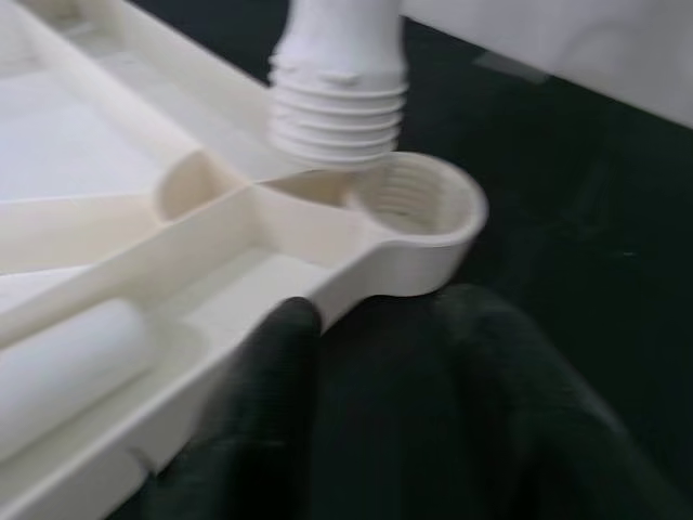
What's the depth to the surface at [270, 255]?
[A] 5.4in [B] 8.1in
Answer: B
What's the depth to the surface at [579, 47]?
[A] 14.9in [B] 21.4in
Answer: A
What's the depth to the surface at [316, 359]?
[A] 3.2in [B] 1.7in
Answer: A
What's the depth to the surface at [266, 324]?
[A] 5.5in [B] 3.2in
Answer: B
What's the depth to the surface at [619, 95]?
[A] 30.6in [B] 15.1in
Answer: B
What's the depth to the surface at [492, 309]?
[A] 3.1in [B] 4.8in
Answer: A
